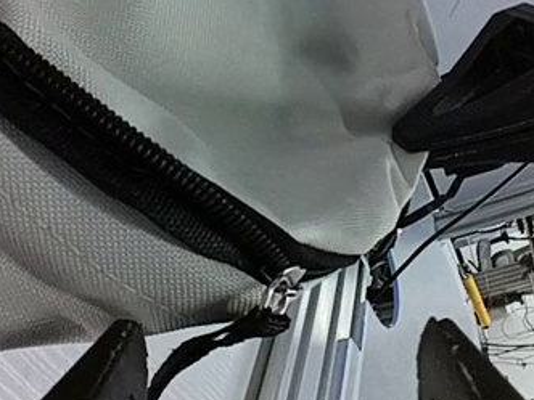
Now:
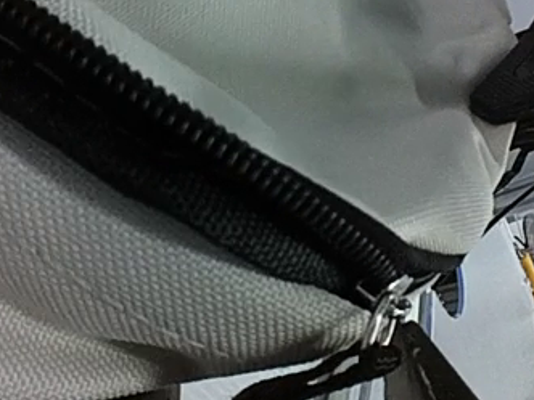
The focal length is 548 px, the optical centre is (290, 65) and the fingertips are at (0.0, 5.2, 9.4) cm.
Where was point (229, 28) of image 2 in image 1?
[187, 70]
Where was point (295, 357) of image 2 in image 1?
[216, 315]
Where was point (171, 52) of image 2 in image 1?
[142, 91]
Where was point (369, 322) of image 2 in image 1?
[264, 293]
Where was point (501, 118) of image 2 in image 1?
[415, 147]
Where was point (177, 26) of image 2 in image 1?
[148, 69]
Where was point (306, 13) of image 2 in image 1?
[250, 58]
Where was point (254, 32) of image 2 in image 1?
[207, 74]
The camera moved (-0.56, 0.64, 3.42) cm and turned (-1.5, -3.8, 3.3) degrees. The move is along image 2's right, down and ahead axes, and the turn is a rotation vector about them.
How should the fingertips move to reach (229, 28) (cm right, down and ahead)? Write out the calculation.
Match in image 1: (187, 70)
Lens distortion: small
Corrected for the turn = (187, 70) rotated by (1.5, 3.8, -3.3) degrees = (224, 60)
Disparity in y = 60 - 28 = 32 px
Pixels from centre = 60 - 65 = -5 px
Depth = (focal length * move down - pixels from centre * move ahead) / disparity = (548 * 0.64 - (-5) * 3.42) / 32 = (350.72 - (-17.1)) / 32 = 367.82 / 32 = 11.5 cm
Right of the camera = (x - centre x) * depth / focal length = (229 - 290) * 11.5 / 548 = -1.3 cm
Down from the camera = (y - centre y) * depth / focal length = (28 - 65) * 11.5 / 548 = -0.8 cm
From the fingertips = (right, down, depth) - fingertips = (-1.3, -0.8, 11.5) - (0.0, 5.2, 9.4) = (-1.3, -6.0, 2.1) cm
Between the fingers? no
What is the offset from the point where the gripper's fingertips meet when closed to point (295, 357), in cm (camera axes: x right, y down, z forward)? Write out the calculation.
Match in image 1: (216, 315)
Lens distortion: large, but it mostly cancels out here
Corrected for the turn = (216, 315) rotated by (1.5, 3.8, -3.3) degrees = (267, 299)
Disparity in y = 299 - 357 = -58 px
Pixels from centre = 299 - 65 = 234 px
Depth = (focal length * move down - pixels from centre * move ahead) / disparity = (548 * 0.64 - 234 * 3.42) / (-58) = (350.72 - 800.28) / (-58) = -449.56 / (-58) = 7.8 cm
Right of the camera ≈ 0.1 cm
Down from the camera ≈ 4.6 cm
From the fingertips = (right, down, depth) - fingertips = (0.1, 4.6, 7.8) - (0.0, 5.2, 9.4) = (0.1, -0.6, -1.6) cm
Between the fingers? maybe
